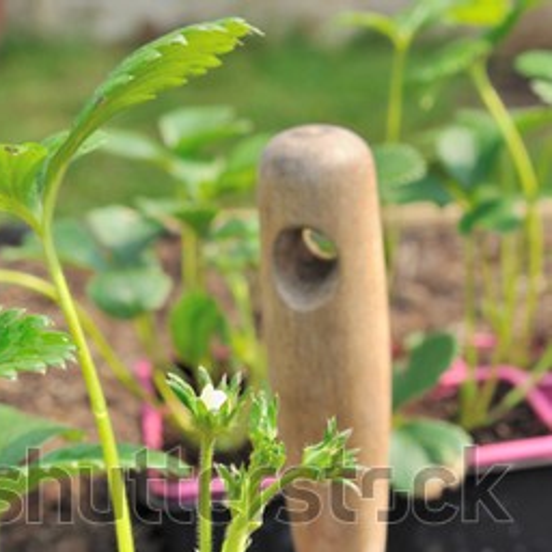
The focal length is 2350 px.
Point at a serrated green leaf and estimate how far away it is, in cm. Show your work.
Location: (152, 76)
Opposite edges: (50, 160), (240, 18)
Span in the image = √((240 - 50)² + (160 - 18)²) = 237 px
Real span ≈ 5.2 cm
Depth = focal length × real span / span in the image = 2350 × 5.2 / 237 = 51.6 cm
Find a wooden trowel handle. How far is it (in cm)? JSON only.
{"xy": [328, 350], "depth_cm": 59.6}
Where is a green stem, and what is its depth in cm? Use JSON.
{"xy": [117, 520], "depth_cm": 56.0}
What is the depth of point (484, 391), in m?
0.776
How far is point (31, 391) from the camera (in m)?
0.882
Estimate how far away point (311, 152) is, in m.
0.574
